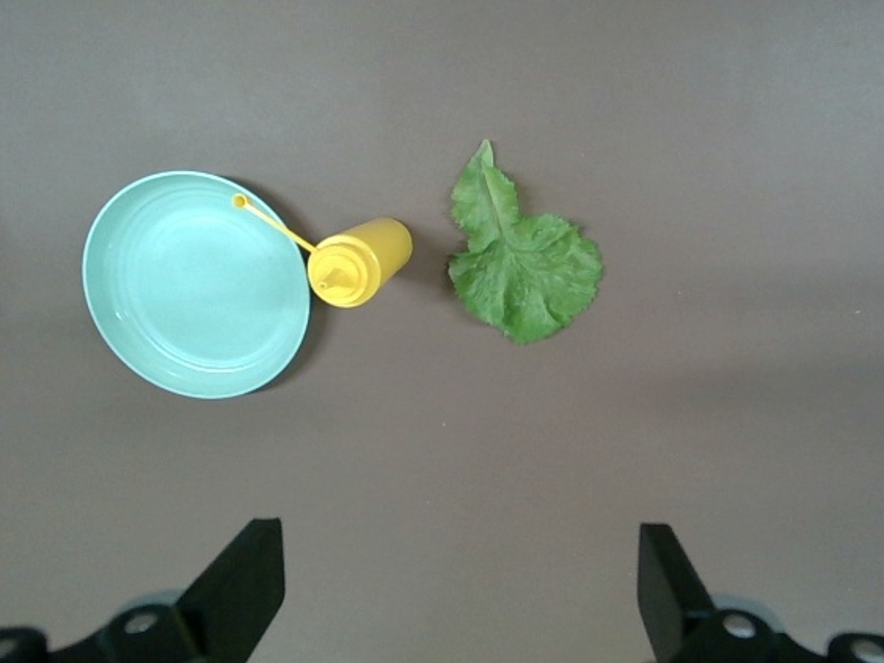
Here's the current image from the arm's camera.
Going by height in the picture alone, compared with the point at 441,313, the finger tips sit lower.
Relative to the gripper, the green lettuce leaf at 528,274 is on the right.
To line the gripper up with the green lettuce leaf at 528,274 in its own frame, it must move 5 cm up.
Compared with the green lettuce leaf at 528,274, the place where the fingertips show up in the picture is lower.
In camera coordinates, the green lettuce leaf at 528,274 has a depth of 52 cm.
